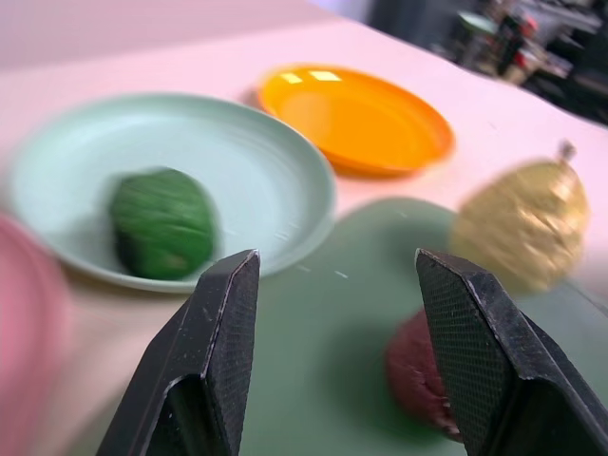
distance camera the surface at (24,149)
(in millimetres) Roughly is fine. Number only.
214

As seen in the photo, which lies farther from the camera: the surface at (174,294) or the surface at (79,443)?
surface at (174,294)

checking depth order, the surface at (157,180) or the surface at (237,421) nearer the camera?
surface at (237,421)

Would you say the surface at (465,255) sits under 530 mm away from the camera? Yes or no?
Yes

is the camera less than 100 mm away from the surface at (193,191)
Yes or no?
No

